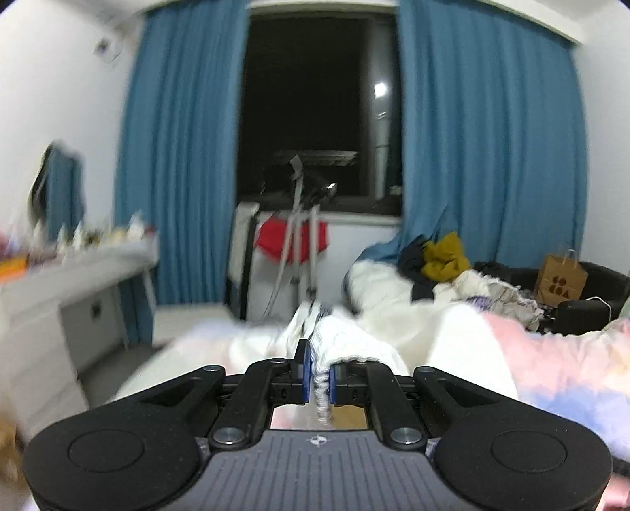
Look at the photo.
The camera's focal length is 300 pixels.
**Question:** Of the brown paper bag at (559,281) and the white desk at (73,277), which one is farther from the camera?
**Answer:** The brown paper bag

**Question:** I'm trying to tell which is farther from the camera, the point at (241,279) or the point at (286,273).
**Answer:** The point at (286,273)

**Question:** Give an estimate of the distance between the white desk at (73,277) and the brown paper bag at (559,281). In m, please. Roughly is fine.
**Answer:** 2.5 m

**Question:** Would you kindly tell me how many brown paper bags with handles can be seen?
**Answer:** One

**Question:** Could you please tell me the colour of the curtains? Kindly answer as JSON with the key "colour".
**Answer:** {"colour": "blue"}

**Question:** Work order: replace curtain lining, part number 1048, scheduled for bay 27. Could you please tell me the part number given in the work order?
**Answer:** 1048

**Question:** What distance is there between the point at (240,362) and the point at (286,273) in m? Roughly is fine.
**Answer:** 1.2 m

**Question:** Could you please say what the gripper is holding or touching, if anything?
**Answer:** A white piece of fabric

